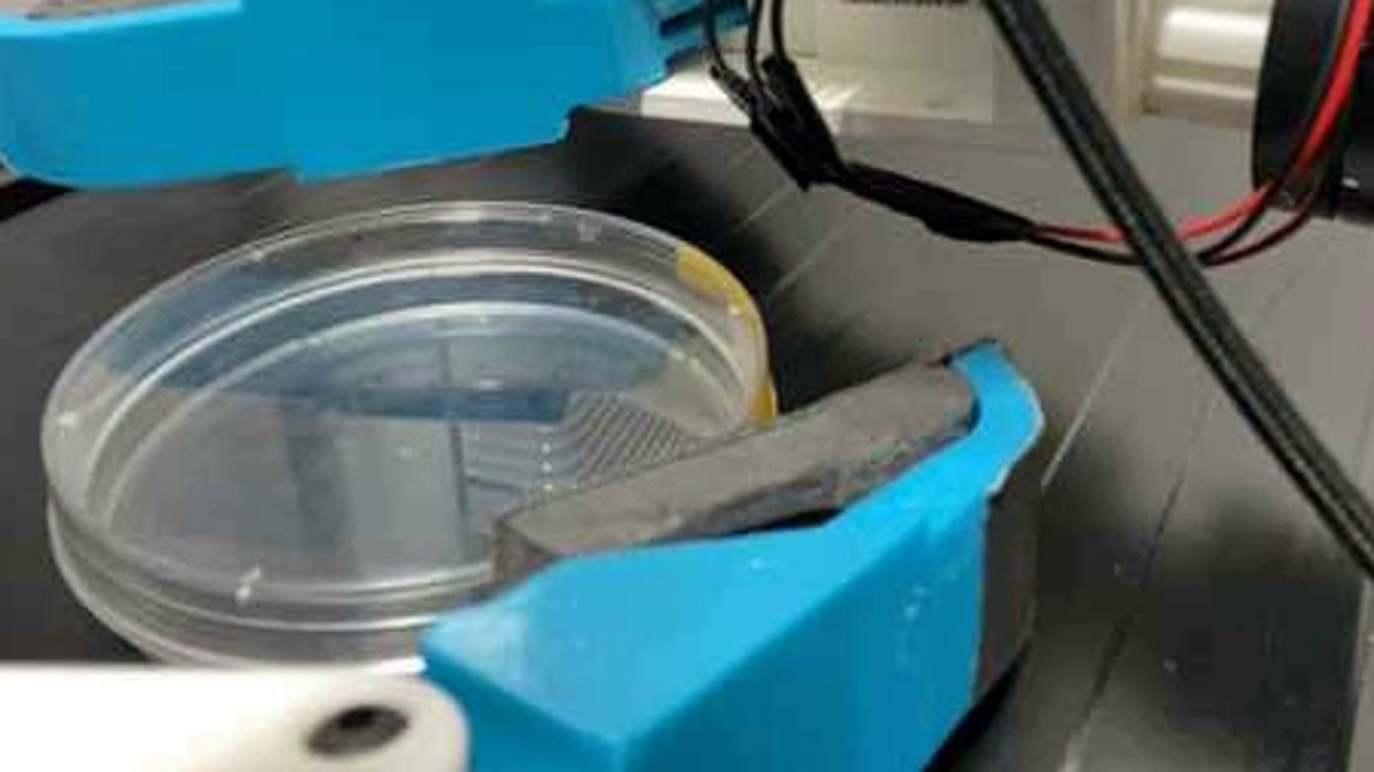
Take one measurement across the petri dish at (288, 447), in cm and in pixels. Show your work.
Physical size ≈ 9.6 cm
Edges: (91, 610), (642, 226)
Size in the image = √((642 − 91)² + (610 − 226)²) = 672 px
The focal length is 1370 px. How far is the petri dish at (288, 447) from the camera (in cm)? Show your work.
Depth = focal length × physical size / size in the image = 1370 × 9.6 / 672 = 19.6 cm
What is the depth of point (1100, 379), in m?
0.222
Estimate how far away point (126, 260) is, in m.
0.247
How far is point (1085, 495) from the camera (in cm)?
19.3
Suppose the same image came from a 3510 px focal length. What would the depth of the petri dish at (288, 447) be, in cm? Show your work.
Depth = focal length × physical size / size in the image = 3510 × 9.6 / 672 = 50.1 cm
